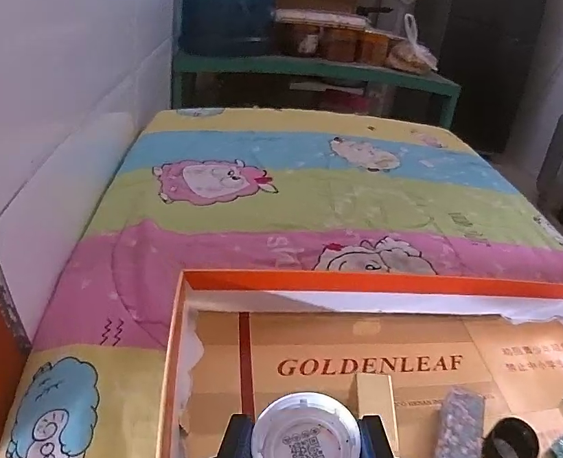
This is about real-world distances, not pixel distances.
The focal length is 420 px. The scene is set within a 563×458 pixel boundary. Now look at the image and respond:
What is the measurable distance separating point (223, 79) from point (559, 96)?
1769mm

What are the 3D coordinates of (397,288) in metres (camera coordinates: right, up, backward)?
(0.072, -0.036, -0.256)

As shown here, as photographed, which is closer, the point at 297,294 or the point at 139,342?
the point at 139,342

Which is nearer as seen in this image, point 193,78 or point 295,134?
point 295,134

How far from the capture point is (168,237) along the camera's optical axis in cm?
32.3

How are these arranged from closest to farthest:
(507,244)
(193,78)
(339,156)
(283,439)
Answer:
(283,439) → (507,244) → (339,156) → (193,78)

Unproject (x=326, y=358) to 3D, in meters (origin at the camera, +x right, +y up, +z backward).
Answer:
(0.025, -0.073, -0.230)

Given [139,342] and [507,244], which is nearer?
[139,342]

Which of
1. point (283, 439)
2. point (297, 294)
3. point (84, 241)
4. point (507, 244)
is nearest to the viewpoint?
point (283, 439)

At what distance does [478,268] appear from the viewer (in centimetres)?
33.1

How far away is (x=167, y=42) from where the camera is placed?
900 millimetres

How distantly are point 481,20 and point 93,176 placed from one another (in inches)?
84.97

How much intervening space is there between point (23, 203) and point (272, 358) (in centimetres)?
18.2

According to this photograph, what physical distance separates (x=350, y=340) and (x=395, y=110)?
2.408m

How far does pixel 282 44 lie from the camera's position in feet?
3.727

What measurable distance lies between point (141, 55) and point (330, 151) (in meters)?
0.343

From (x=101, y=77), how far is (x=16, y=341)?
290 mm

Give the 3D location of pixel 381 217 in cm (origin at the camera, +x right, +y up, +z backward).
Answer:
(9.1, 1.2, -38.2)

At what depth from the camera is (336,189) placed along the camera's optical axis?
421mm

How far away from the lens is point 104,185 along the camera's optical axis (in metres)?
0.416

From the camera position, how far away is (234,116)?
621mm

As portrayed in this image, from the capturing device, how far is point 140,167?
1.447 ft

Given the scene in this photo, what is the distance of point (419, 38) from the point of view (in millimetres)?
2070
